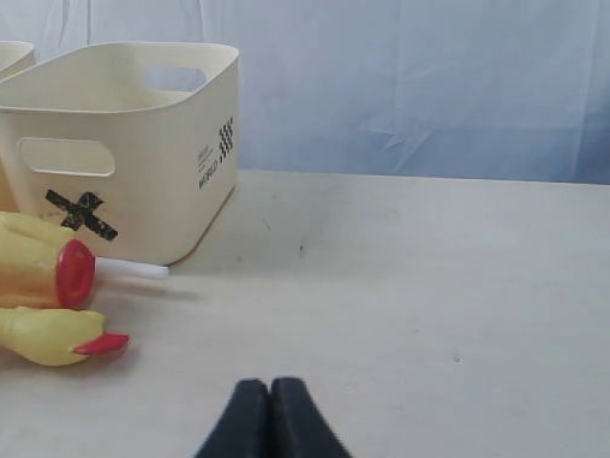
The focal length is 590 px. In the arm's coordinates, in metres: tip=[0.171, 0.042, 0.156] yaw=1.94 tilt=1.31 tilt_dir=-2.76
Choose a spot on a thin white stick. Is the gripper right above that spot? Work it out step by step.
Thin white stick: pixel (107, 267)
Where the gripper would land: below the picture
Offset right in the picture ≈ -0.140 m
Offset up in the picture ≈ 0.335 m
Picture right, in the arm's axes = (cos(yaw), sin(yaw)) = (cos(1.94), sin(1.94)) = (-0.361, 0.933)
Picture up, in the arm's axes = (-sin(yaw), cos(yaw)) = (-0.933, -0.361)
Move = offset right * picture right + offset up * picture up = -0.140 * (-0.361, 0.933) + 0.335 * (-0.933, -0.361) = (-0.262, -0.252) m
New position = tip + move = (0.171, 0.042) + (-0.262, -0.252) = (-0.091, -0.210) m
Length of the move = sqrt((-0.262)^2 + (-0.252)^2) = 0.364 m
Lined up (within 0.02 m)? 0.364 >= 0.02, so no
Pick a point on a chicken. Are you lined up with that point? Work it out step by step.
Chicken: pixel (57, 337)
Where the gripper would land: below the picture
Offset right in the picture ≈ -0.140 m
Offset up in the picture ≈ 0.210 m
Picture right, in the arm's axes = (cos(yaw), sin(yaw)) = (cos(1.94), sin(1.94)) = (-0.361, 0.933)
Picture up, in the arm's axes = (-sin(yaw), cos(yaw)) = (-0.933, -0.361)
Move = offset right * picture right + offset up * picture up = -0.140 * (-0.361, 0.933) + 0.210 * (-0.933, -0.361) = (-0.145, -0.206) m
New position = tip + move = (0.171, 0.042) + (-0.145, -0.206) = (0.026, -0.164) m
Length of the move = sqrt((-0.145)^2 + (-0.206)^2) = 0.252 m
Lined up (within 0.02 m)? 0.252 >= 0.02, so no
